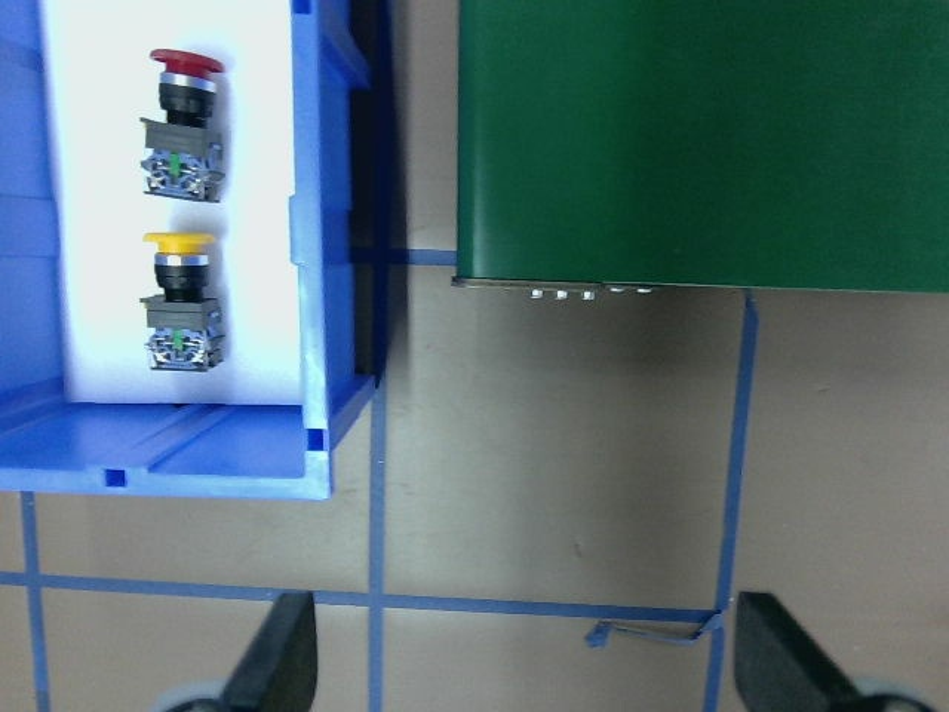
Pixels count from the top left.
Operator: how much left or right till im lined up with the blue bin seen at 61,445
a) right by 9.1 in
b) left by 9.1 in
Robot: b
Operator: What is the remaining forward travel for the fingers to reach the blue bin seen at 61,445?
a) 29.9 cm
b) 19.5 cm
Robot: b
